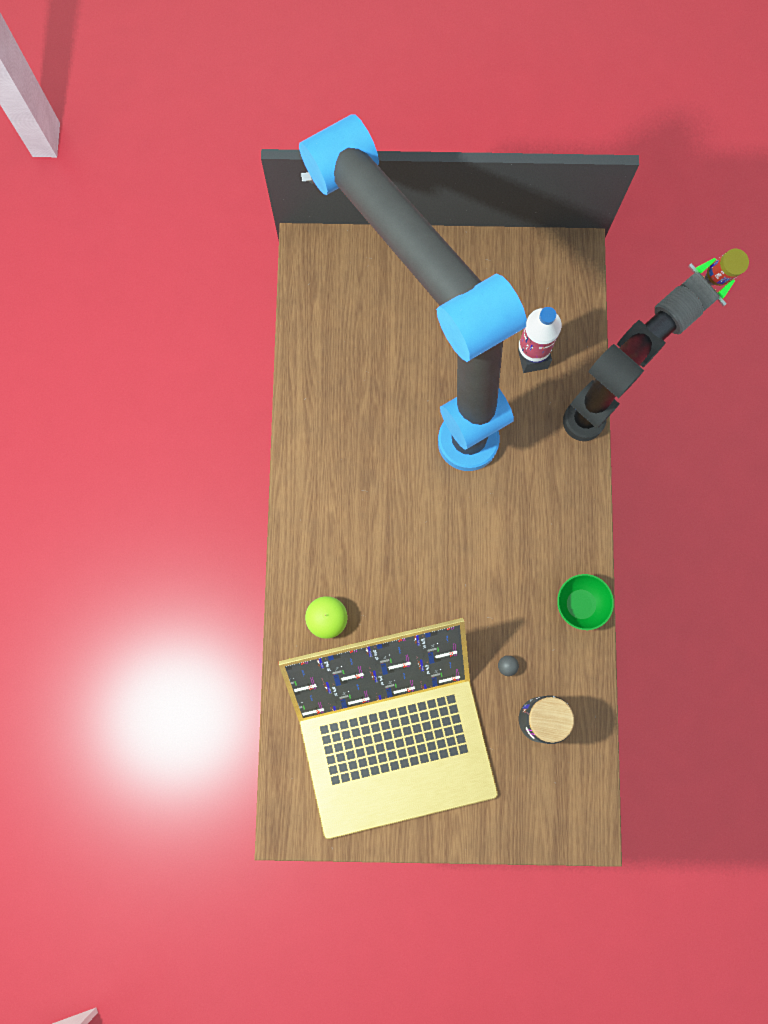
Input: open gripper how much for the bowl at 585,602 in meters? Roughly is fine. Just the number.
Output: 0.1
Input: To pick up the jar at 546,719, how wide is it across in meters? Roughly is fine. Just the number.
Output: 0.1
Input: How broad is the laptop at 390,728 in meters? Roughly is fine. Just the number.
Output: 0.3
